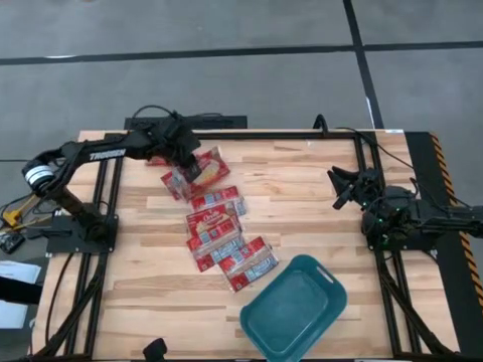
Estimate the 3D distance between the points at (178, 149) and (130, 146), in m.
0.174
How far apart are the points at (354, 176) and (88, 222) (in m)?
0.761
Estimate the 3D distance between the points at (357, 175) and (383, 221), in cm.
14.5
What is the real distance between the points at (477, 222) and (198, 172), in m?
0.765
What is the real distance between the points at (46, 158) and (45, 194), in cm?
8.8
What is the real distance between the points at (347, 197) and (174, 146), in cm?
50.1
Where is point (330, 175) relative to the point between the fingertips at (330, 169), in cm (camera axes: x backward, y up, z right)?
1.8, -1.8, -0.5
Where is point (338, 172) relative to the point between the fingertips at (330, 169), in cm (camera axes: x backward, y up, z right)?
-0.5, -0.9, 2.5
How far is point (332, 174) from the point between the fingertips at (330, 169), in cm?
3.0
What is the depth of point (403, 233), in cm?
91.3
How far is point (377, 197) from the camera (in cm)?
86.0
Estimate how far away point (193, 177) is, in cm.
95.6
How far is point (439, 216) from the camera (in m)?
0.840
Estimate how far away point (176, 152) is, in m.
0.934
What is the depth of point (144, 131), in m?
0.843
